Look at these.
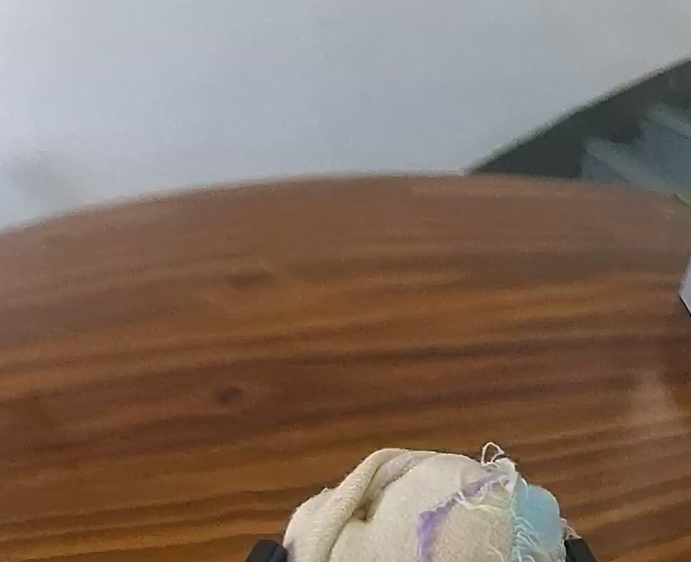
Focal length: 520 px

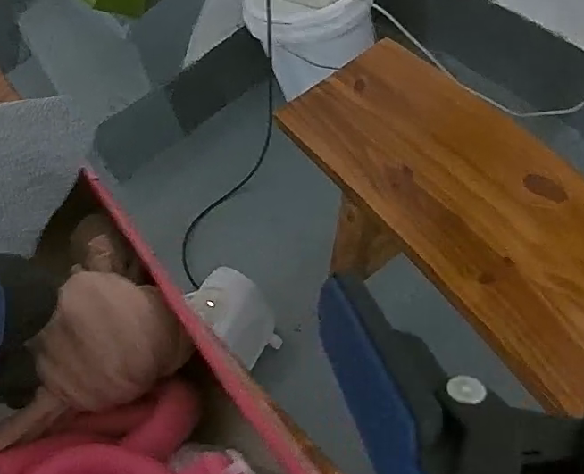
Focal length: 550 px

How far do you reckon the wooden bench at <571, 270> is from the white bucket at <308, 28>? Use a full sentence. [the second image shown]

The straight-line distance between the wooden bench at <571, 270> and the white bucket at <308, 28> is 29.3 in.

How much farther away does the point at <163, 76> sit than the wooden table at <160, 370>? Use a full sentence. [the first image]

Seen from the camera, the point at <163, 76> lies further off than the wooden table at <160, 370> by about 48.6 in.

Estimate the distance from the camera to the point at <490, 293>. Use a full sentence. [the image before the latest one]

From where the picture was taken, the point at <490, 293> is about 11.8 in away.

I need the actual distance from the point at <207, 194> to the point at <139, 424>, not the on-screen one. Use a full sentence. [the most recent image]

From the point at <207, 194> to the point at <139, 424> it is 45.6 in.

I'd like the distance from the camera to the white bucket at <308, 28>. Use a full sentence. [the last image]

The distance from the camera to the white bucket at <308, 28> is 41.4 in.

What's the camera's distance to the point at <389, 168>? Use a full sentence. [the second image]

From where the picture was taken, the point at <389, 168> is about 25.5 in away.

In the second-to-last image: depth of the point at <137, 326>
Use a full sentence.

The depth of the point at <137, 326> is 10.9 in.

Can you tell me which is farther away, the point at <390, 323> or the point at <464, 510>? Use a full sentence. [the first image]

Ranking the point at <390, 323> and the point at <464, 510> by depth, the farther comes out as the point at <390, 323>.

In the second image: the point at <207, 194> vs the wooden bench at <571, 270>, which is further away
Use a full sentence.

Between the point at <207, 194> and the wooden bench at <571, 270>, the greater distance from the camera belongs to the point at <207, 194>.

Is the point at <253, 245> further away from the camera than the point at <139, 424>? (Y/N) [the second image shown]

Y.

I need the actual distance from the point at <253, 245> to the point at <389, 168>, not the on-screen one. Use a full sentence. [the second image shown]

The estimated distance from the point at <389, 168> to the point at <253, 245> is 23.4 in.

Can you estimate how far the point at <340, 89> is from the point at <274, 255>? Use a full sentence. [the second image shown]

The point at <274, 255> and the point at <340, 89> sit about 20.0 in from each other.

